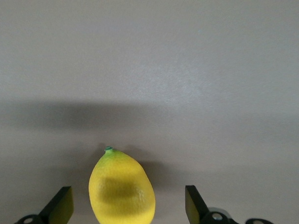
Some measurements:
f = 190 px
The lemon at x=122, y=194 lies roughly 1.0 cm from the fingertips.
